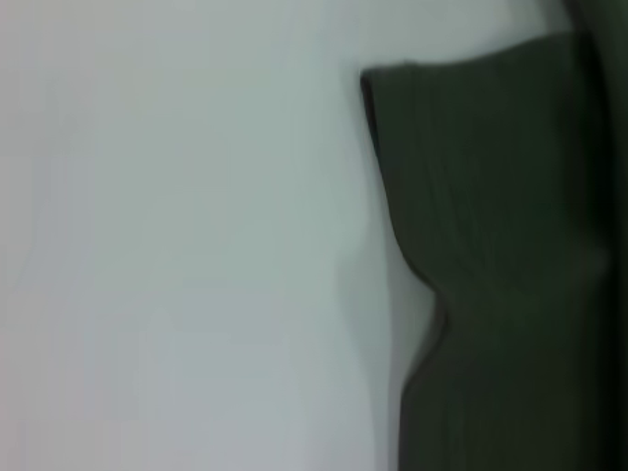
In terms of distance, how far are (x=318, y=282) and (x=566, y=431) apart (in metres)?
0.081

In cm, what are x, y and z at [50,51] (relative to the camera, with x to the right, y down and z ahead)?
(-6.5, -4.6, 20.5)

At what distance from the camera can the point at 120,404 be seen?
7.48 inches

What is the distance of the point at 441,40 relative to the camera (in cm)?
25.2

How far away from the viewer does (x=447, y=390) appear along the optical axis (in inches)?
8.83

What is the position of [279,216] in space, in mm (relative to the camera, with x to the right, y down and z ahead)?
(-9, -5, 217)

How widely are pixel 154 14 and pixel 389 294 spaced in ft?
0.317

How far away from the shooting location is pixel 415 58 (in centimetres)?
24.7

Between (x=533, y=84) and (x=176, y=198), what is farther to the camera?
(x=533, y=84)

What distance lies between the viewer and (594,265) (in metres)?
0.250

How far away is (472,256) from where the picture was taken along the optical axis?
9.27 inches

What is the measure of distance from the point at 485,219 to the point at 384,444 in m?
0.071

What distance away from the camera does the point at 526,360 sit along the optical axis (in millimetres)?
236

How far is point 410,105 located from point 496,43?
43mm

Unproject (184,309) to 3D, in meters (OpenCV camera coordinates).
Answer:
(-0.031, 0.018, 0.201)

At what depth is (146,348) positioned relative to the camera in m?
0.196

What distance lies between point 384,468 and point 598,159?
4.58 inches

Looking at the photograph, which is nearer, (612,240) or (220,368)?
(220,368)

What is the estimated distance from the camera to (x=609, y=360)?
0.244m

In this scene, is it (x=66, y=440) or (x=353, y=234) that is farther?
(x=353, y=234)

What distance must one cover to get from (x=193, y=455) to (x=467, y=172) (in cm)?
11.1
